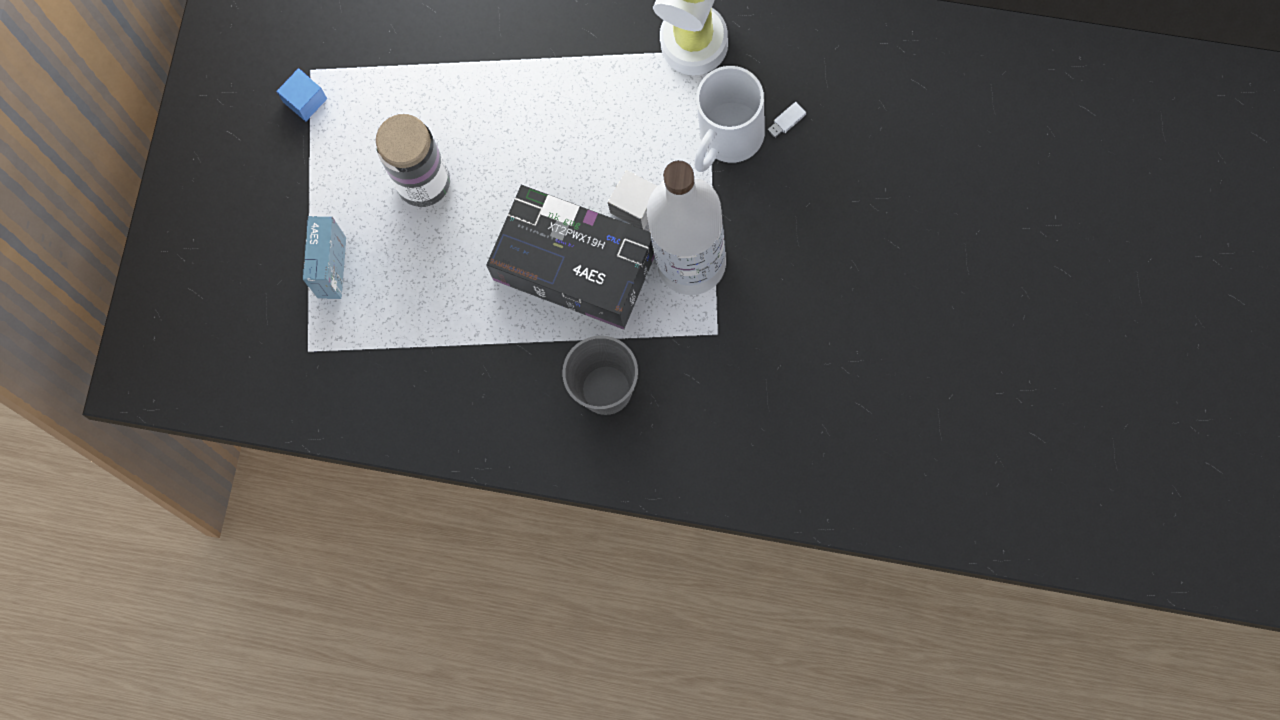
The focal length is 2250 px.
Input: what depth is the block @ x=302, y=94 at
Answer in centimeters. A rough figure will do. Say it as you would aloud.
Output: Two hundred fifty-one centimetres.
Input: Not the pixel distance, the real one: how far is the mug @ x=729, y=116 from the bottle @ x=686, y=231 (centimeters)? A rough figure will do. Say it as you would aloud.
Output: Twenty-eight centimetres.
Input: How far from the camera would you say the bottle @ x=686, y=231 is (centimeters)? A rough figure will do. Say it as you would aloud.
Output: Two hundred twenty-six centimetres.
